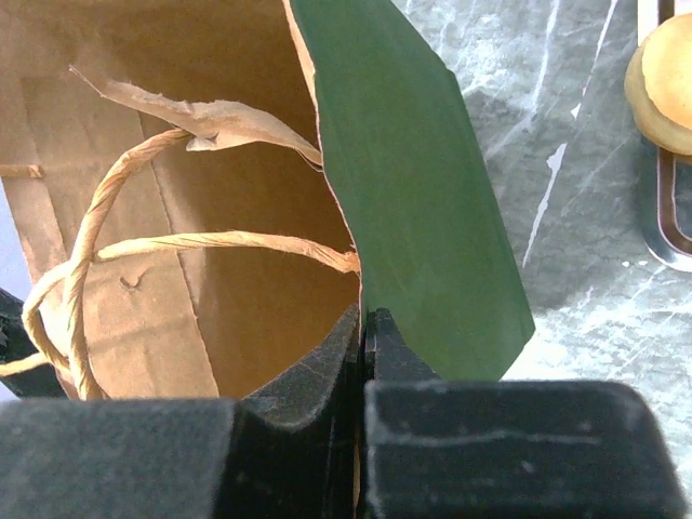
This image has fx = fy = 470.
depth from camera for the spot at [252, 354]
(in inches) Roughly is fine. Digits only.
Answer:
9
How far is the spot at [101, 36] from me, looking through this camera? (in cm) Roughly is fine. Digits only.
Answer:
19
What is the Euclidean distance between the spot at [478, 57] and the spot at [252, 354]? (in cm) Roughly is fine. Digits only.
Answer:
30
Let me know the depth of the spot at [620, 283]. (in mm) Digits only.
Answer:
321
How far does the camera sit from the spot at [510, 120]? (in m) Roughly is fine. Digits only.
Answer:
0.36
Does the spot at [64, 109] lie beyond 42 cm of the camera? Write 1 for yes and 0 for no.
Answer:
0
